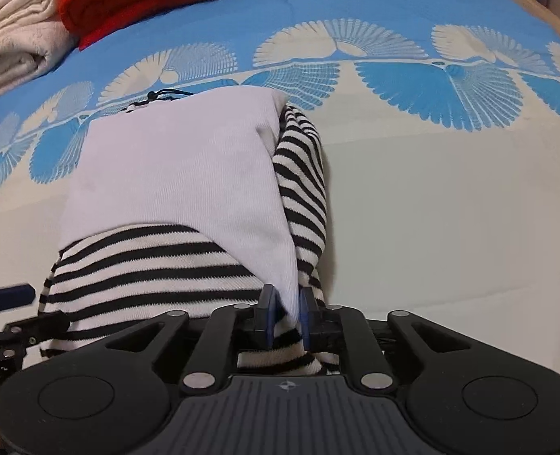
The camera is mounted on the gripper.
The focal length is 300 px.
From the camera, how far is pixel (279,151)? 21.8 cm
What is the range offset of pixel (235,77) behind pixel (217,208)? 21.1 cm
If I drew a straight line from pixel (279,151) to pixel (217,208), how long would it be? 6.5 cm
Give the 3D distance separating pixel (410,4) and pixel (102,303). 72.7 cm
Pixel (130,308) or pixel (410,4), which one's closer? pixel (130,308)
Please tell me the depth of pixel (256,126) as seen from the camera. 22.3 cm
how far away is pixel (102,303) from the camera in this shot 17.5 cm
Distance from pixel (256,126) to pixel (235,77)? 23.4 cm
